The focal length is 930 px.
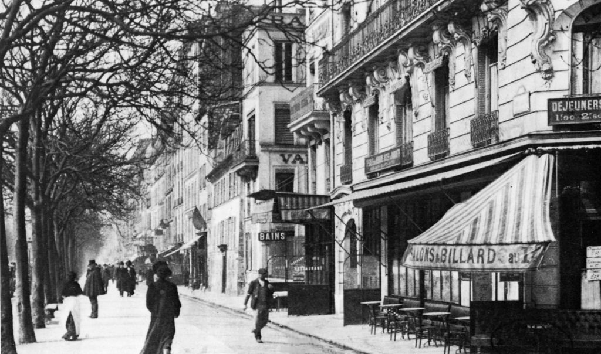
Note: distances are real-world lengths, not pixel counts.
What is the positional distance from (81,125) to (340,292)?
32.2 feet

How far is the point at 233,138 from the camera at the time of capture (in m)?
52.1

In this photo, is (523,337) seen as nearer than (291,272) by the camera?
Yes

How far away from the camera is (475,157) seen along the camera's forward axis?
1767cm

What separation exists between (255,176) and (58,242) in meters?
10.9

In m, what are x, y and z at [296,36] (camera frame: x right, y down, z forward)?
(-0.05, -1.75, 11.57)

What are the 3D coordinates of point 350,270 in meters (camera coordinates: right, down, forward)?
(1.51, 2.85, 28.33)

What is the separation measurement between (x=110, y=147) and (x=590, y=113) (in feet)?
61.6

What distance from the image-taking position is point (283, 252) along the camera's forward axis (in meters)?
43.4

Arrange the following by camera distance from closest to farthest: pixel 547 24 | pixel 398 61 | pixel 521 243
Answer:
pixel 521 243 → pixel 547 24 → pixel 398 61

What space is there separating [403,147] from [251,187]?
2367cm

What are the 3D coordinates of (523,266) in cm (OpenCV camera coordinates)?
(319, 129, 1327)

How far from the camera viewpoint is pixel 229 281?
50938 mm

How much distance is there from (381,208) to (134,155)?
14.0 m

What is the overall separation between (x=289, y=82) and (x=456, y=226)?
2943cm

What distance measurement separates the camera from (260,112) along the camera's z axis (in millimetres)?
44625

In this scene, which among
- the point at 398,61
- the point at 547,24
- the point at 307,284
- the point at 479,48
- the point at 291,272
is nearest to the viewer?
the point at 547,24

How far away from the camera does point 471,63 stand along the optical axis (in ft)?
63.7

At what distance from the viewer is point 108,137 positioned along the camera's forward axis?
1389 inches

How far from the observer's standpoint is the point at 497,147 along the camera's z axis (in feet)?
54.6

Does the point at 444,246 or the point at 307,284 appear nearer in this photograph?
the point at 444,246

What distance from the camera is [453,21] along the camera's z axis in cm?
1909

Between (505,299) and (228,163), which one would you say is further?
(228,163)
